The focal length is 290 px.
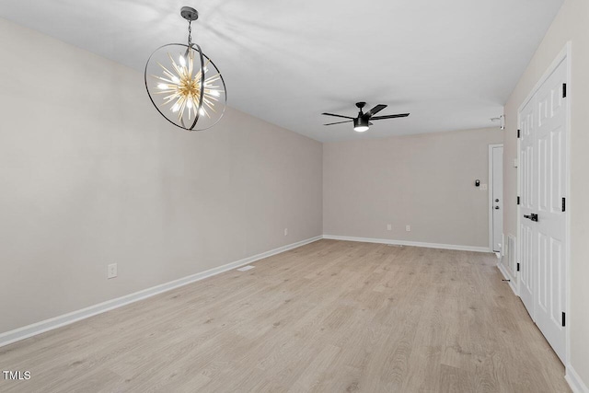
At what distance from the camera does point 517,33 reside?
233 centimetres

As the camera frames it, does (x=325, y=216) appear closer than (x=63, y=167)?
No

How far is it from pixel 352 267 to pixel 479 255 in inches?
102

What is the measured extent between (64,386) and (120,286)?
1.27 metres

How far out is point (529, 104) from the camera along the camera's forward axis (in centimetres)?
275

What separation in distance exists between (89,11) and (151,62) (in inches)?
31.1

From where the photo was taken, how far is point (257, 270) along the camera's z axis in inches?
166

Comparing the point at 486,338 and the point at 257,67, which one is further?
the point at 257,67

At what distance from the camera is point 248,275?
3.93 metres

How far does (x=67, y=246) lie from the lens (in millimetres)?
2512

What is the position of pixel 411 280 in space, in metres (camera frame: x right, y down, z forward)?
(1.51, 1.08, 3.73)

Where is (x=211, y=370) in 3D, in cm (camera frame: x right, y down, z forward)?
(-53, 110, 184)

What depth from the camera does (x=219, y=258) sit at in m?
4.10

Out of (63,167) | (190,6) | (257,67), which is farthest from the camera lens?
(257,67)

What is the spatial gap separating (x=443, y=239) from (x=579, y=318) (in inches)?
177

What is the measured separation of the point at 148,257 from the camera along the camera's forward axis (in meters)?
3.16

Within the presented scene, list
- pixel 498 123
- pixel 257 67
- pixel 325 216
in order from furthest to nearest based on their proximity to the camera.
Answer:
1. pixel 325 216
2. pixel 498 123
3. pixel 257 67

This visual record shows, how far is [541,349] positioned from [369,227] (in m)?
4.60

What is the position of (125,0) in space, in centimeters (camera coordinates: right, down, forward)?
(-114, -133, 197)

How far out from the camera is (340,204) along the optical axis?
7004 millimetres

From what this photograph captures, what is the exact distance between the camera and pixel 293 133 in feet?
19.6

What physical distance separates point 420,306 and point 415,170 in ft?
12.8

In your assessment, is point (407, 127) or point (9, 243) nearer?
point (9, 243)
